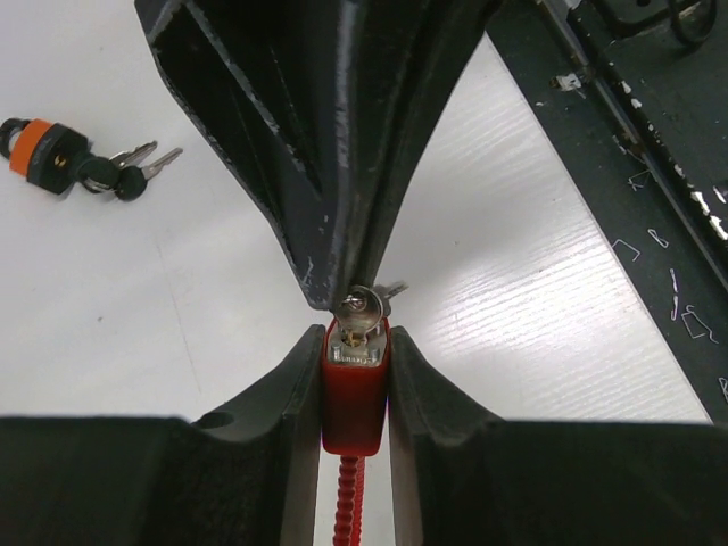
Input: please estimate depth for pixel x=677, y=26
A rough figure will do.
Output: 0.22 m
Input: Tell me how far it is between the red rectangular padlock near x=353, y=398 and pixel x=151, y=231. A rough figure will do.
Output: 0.23 m
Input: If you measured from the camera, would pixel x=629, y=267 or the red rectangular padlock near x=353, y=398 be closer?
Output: the red rectangular padlock near x=353, y=398
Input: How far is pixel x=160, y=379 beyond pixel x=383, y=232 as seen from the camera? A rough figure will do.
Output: 0.15 m
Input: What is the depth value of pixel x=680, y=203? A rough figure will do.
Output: 0.22 m
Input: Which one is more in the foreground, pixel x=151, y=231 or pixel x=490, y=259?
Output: pixel x=490, y=259
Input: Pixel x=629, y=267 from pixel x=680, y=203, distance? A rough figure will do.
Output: 0.04 m
